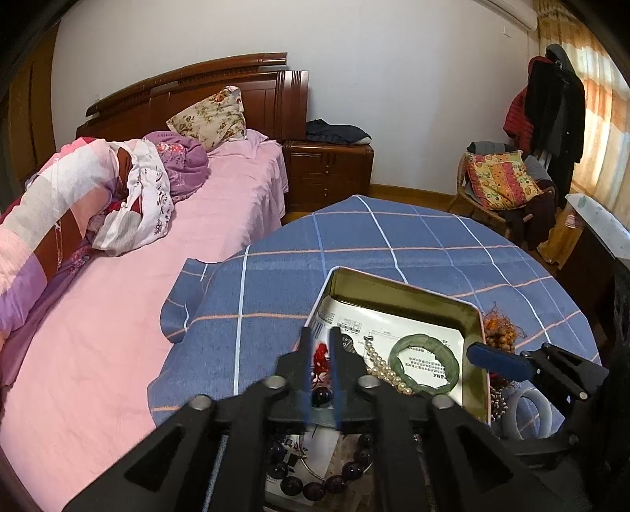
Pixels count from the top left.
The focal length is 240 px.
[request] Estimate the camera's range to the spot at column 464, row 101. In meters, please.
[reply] around 1.287 m
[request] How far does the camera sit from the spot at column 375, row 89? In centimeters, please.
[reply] around 130.7 cm
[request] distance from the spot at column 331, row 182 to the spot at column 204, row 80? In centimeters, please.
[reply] around 109.8 cm
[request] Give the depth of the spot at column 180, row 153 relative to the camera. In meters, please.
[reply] around 0.701 m
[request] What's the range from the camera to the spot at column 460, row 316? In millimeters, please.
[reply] around 204 mm
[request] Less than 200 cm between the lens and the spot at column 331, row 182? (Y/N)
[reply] Y
